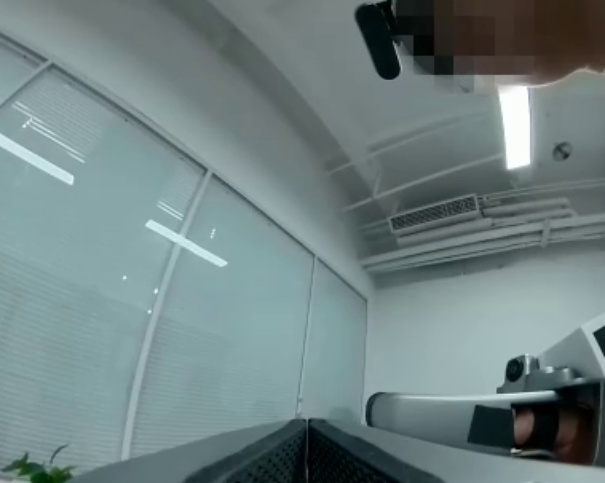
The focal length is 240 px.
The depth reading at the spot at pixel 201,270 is 3.9 feet.
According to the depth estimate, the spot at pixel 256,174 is 5.7 feet from the camera.
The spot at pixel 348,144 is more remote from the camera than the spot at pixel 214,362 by 3.9 feet.
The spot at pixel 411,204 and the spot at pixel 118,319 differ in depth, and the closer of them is the spot at pixel 118,319.
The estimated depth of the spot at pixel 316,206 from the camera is 7.5 feet.
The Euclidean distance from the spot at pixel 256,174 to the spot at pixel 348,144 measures 3.3 feet.
